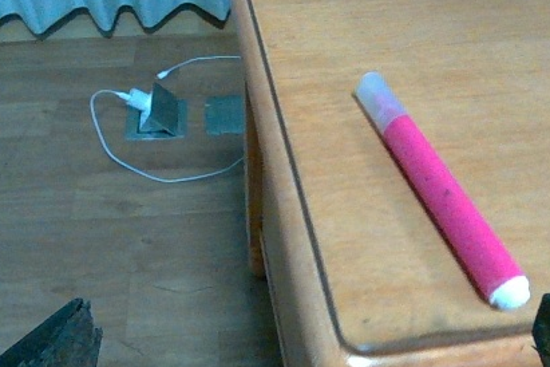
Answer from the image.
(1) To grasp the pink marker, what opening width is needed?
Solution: 0.6 in.
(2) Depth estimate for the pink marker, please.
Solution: 7.5 in.
